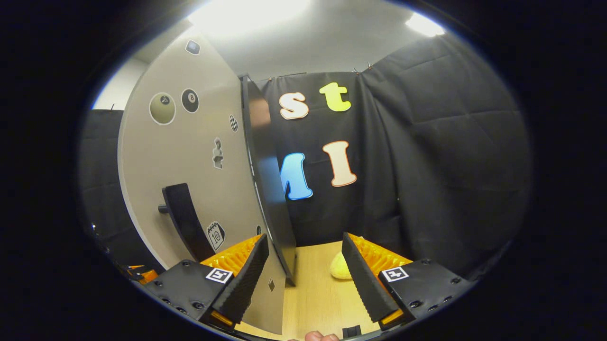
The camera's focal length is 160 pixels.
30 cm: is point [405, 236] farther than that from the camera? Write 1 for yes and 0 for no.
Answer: 1
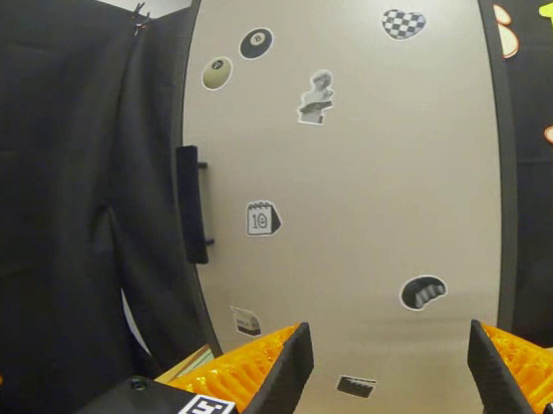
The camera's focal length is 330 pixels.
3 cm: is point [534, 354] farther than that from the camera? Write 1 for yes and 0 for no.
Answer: 1
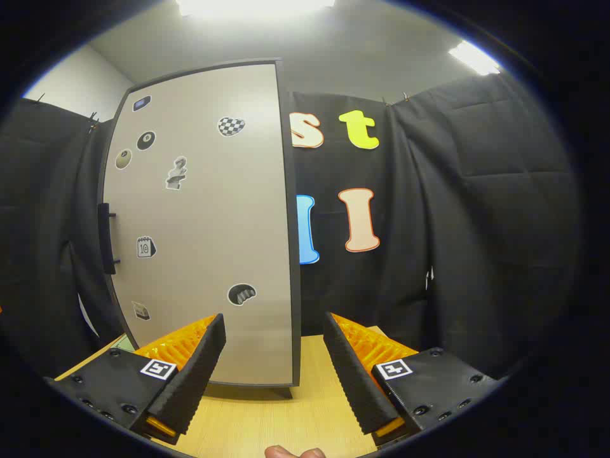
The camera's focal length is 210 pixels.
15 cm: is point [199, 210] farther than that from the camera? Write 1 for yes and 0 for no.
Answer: 1
